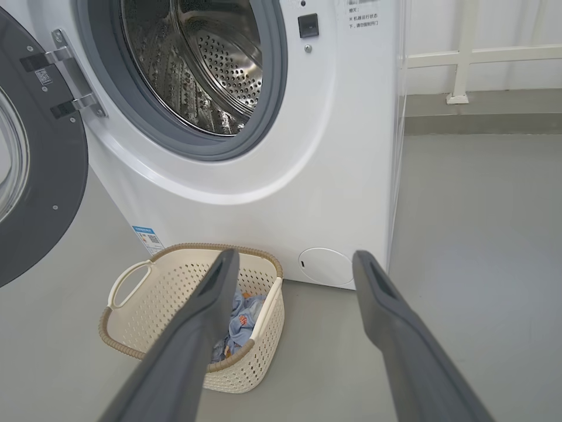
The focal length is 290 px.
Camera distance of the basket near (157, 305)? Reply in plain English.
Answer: The range from the camera to the basket near (157, 305) is 557 mm.
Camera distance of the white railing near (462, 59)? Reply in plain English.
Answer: The range from the camera to the white railing near (462, 59) is 895 mm.
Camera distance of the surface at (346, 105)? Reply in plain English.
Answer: The range from the camera to the surface at (346, 105) is 327 mm.
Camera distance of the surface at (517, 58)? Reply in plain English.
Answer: The range from the camera to the surface at (517, 58) is 850 mm.
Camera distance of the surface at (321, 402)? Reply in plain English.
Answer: The range from the camera to the surface at (321, 402) is 417 mm.
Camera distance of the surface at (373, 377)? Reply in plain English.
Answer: The range from the camera to the surface at (373, 377) is 430 mm.
